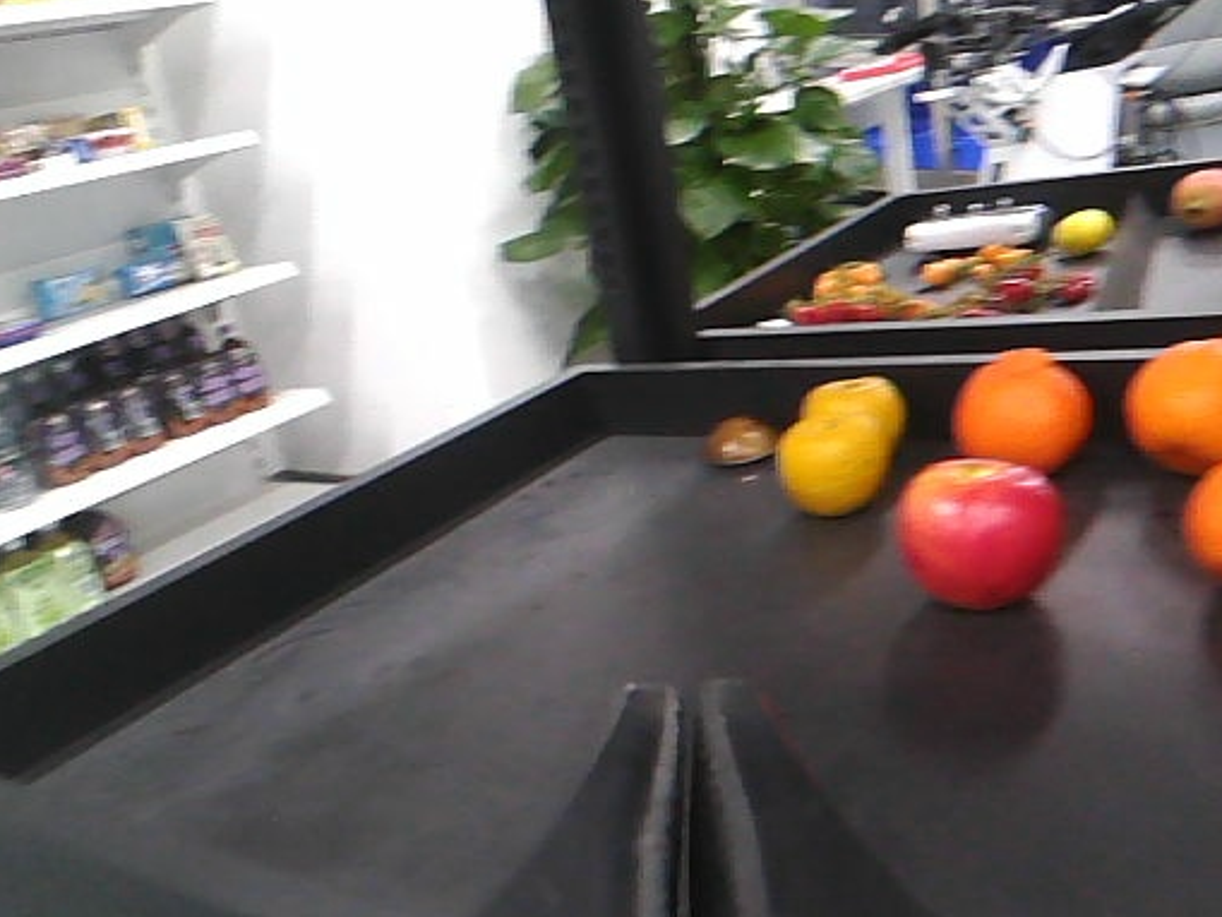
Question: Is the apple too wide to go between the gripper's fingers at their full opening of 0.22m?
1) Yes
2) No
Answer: 2

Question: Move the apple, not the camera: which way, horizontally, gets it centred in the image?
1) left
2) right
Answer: 1

